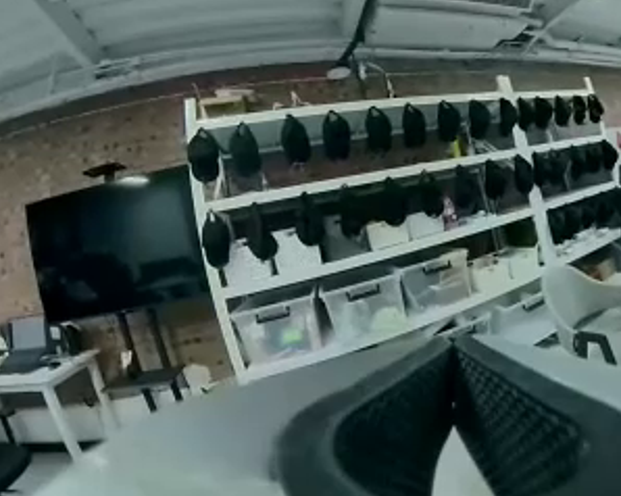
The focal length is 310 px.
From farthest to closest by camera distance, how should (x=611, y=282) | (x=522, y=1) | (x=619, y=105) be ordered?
(x=619, y=105) > (x=611, y=282) > (x=522, y=1)

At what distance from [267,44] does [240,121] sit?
3.026 feet

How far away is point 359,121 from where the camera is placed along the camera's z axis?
1.822 meters

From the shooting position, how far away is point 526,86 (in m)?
2.166

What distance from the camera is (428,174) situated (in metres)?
1.585

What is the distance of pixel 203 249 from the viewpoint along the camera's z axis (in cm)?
157.7

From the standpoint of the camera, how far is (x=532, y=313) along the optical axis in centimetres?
161.4

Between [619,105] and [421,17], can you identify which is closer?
[421,17]

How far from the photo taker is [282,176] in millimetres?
2222

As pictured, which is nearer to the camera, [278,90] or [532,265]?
[532,265]

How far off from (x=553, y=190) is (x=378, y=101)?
1.368 metres

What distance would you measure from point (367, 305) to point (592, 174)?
191.4 cm

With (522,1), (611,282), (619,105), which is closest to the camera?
(522,1)

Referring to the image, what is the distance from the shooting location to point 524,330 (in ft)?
5.416

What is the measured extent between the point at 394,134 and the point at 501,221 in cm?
99.4

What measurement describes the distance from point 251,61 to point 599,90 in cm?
360.5

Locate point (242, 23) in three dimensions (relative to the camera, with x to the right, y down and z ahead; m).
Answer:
(-0.651, -1.655, 2.173)

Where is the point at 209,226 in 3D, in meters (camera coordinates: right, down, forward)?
(-0.469, -0.091, 1.553)

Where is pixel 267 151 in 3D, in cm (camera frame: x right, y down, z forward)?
(-31.6, -65.0, 220.3)

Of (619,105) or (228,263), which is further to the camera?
(619,105)

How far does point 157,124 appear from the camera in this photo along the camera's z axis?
2230mm

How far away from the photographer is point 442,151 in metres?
2.103

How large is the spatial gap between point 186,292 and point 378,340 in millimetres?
1061
